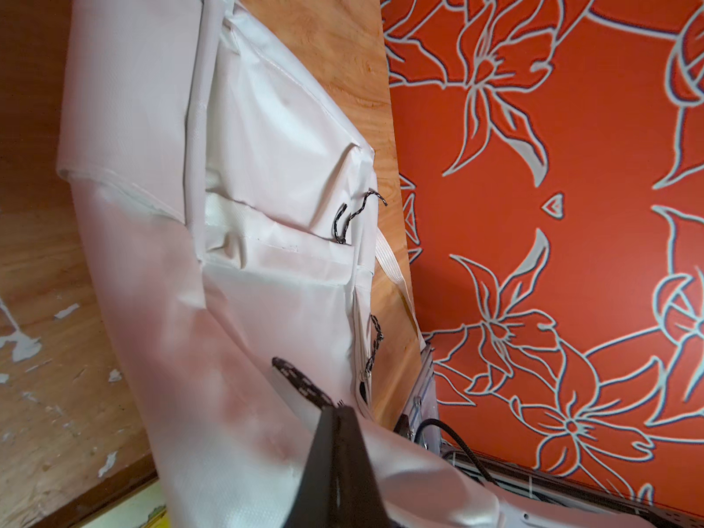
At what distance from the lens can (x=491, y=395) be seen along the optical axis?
0.712m

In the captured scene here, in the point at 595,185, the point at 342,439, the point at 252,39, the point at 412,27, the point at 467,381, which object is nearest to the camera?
the point at 342,439

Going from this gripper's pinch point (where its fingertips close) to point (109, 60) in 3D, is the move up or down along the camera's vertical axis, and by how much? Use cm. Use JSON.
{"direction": "up", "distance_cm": 13.4}

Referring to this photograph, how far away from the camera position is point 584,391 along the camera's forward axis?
2.030ft

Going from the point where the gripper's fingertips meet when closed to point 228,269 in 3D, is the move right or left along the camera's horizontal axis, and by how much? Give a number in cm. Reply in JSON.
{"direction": "left", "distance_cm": 8.6}

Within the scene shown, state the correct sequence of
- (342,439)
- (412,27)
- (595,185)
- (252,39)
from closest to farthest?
(342,439), (252,39), (595,185), (412,27)

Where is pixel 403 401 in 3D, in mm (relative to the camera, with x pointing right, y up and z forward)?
(95, -239, 569)

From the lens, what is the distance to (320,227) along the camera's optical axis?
1.002ft

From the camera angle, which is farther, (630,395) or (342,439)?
(630,395)

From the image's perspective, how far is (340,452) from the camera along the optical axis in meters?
0.074

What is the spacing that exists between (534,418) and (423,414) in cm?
24.2

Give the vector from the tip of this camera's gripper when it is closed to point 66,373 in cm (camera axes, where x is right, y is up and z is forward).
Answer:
(-14.2, -0.5, 5.1)

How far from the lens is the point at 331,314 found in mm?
331

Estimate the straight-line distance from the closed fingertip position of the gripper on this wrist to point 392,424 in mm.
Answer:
479

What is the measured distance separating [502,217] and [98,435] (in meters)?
0.638

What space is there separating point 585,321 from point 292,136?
2.035ft

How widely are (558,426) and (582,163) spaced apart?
1.644ft

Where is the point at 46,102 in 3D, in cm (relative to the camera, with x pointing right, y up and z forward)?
(-15.4, 7.6, 13.8)

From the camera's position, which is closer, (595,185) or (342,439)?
(342,439)

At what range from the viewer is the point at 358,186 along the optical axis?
37.3cm

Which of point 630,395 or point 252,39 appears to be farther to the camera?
point 630,395

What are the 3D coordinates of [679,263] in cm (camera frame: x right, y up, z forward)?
(51.8, 0.2, 50.0)

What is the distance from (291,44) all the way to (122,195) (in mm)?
260

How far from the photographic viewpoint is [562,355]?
0.617 m

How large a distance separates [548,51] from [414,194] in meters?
0.310

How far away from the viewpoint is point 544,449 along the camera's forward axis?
2.263 feet

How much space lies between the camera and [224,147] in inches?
7.88
